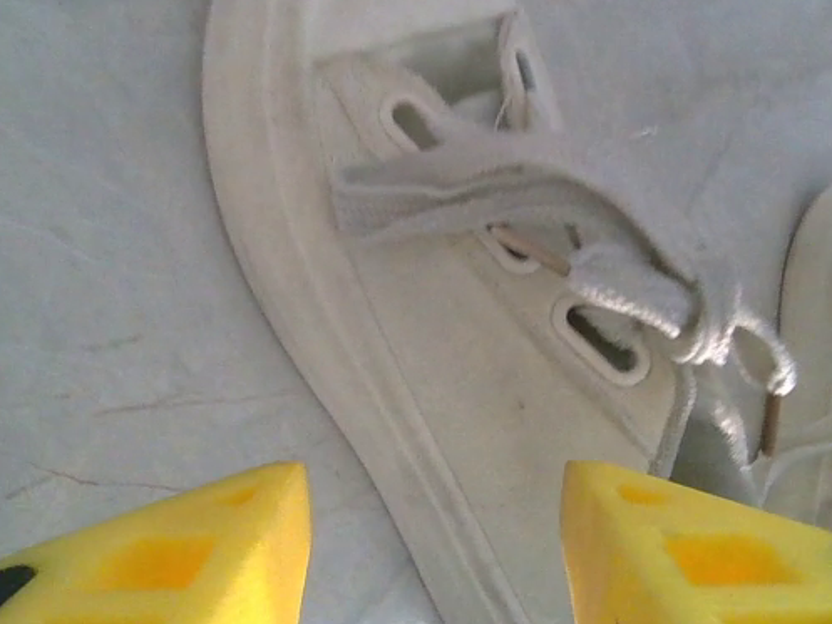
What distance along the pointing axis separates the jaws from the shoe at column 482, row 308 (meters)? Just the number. 0.062
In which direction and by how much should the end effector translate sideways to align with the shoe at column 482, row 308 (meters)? right: 0.011
